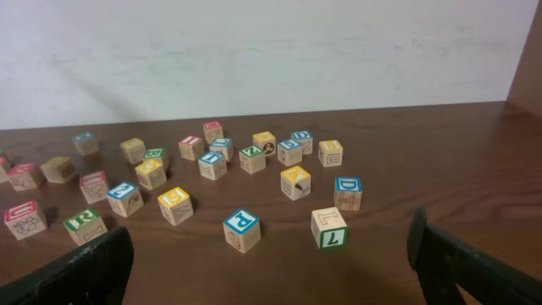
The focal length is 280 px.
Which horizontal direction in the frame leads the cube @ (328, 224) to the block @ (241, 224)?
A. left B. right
A
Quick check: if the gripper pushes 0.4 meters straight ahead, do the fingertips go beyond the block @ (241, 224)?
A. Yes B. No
A
